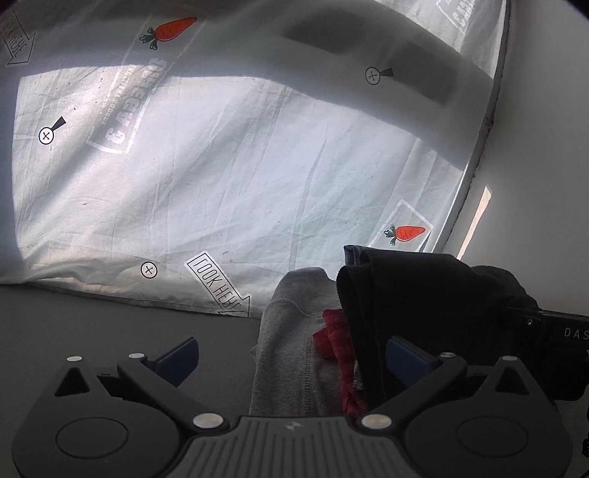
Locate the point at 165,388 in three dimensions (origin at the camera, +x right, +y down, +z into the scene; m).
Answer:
(-0.038, 0.043, 0.069)

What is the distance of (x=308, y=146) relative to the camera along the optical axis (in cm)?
39.1

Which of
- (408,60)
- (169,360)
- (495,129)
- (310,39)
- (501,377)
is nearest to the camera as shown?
(501,377)

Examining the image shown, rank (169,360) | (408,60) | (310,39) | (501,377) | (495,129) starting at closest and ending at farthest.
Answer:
1. (501,377)
2. (169,360)
3. (310,39)
4. (408,60)
5. (495,129)

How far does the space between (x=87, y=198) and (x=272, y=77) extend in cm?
31.0

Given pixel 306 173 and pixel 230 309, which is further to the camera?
pixel 230 309

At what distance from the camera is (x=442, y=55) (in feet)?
1.14

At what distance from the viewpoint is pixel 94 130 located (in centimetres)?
29.3

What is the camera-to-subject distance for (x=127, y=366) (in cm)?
7.7

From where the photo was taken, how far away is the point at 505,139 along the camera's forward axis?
39.0cm

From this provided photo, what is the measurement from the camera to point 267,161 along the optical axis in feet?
1.28

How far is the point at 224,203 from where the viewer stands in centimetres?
40.8

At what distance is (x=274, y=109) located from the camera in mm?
354

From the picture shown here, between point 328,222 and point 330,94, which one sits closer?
point 330,94

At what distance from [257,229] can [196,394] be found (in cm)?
25.9

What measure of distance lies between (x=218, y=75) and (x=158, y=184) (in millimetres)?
169

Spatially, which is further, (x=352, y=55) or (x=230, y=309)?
(x=230, y=309)

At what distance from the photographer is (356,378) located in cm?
17.4

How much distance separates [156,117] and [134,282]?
262mm

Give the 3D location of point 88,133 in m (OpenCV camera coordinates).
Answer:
(-0.274, -0.153, 0.292)

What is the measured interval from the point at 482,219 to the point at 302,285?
1.207 ft

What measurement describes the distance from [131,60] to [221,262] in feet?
1.13

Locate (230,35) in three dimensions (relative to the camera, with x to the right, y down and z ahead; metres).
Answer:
(-0.078, -0.262, 0.288)
